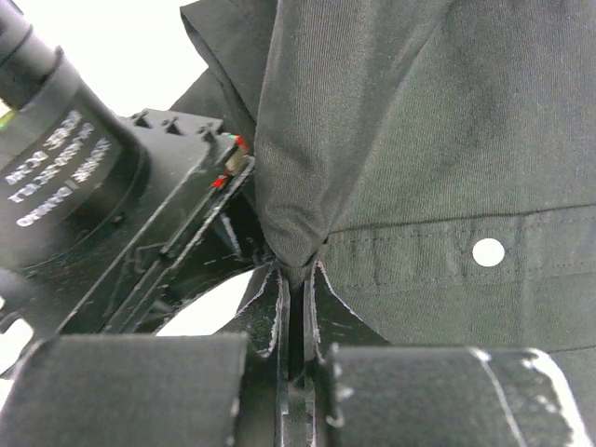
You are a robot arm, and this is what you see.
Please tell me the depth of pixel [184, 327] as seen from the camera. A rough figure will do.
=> 0.25 m.
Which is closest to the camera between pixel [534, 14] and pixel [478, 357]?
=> Pixel [478, 357].
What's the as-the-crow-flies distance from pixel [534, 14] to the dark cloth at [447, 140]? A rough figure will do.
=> 0.06 m.
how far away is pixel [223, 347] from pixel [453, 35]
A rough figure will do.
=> 0.18 m.
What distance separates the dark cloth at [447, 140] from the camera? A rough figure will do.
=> 0.17 m.
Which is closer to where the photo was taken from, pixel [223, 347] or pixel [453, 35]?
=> Pixel [223, 347].
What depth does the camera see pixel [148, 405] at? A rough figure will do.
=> 0.03 m.
